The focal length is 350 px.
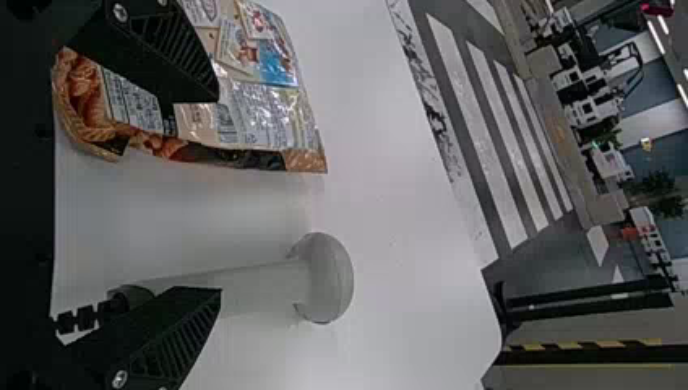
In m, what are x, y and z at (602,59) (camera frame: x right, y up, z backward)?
(6.322, 3.350, -8.718)

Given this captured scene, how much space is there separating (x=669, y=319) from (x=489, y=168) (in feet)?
5.271

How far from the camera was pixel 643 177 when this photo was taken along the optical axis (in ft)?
37.937

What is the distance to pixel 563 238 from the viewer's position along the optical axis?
4.415m

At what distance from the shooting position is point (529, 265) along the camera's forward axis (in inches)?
122.97

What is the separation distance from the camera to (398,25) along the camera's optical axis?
8.725 feet

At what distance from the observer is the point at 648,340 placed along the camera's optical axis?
1721mm

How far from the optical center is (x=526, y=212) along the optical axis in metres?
3.554

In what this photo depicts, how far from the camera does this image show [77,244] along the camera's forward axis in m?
0.206

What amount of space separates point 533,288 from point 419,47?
223.0cm

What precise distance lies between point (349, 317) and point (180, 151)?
21.3cm

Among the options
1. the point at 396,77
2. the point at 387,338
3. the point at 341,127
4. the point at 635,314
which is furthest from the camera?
the point at 635,314

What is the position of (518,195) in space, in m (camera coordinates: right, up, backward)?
(1.703, -0.023, -3.543)

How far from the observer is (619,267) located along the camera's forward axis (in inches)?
281.22

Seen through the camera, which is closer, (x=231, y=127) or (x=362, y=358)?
(x=231, y=127)

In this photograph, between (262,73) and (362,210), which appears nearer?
(262,73)

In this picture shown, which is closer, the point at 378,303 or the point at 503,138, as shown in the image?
the point at 378,303

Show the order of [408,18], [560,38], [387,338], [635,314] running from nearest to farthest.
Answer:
[387,338], [635,314], [408,18], [560,38]

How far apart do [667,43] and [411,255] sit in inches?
536.77

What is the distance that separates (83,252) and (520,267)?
319.2cm

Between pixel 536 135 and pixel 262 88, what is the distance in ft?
18.465

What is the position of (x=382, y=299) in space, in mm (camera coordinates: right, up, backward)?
(36, -116, -386)

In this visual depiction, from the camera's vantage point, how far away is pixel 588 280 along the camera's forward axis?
4690 millimetres
